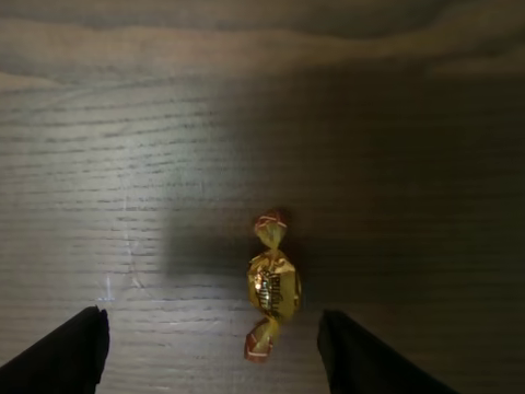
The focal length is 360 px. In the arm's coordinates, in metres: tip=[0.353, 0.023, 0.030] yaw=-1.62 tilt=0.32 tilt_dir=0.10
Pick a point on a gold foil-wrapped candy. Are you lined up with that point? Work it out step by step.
Gold foil-wrapped candy: pixel (271, 287)
Going straight down, the gripper lands at: (225, 257)
Offset right in the picture: about 0.017 m
Offset up in the picture: about -0.005 m
Picture right, in the arm's axes = (cos(yaw), sin(yaw)) = (cos(-1.62), sin(-1.62)) = (-0.049, -0.999)
Picture up, in the arm's axes = (-sin(yaw), cos(yaw)) = (0.999, -0.049)
Move = offset right * picture right + offset up * picture up = 0.017 * (-0.049, -0.999) + (-0.005) * (0.999, -0.049) = (-0.006, -0.017) m
New position = tip + move = (0.353, 0.023) + (-0.006, -0.017) = (0.347, 0.006) m
Distance to move = sqrt((-0.006)^2 + (-0.017)^2) = 0.018 m
Lined up (within 0.02 m)? 0.018 < 0.02, so yes
